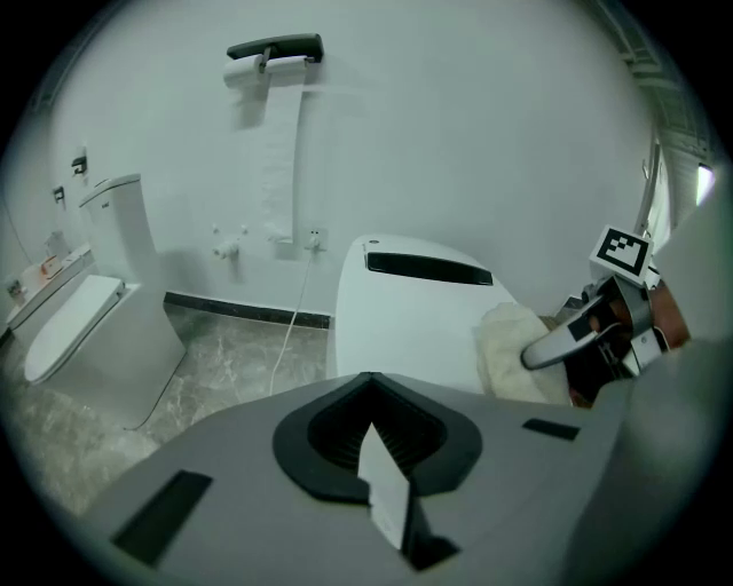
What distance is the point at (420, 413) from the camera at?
63 mm or so.
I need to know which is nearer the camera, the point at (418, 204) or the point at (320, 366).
The point at (418, 204) is the nearer one.
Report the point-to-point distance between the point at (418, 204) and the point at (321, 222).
325 mm
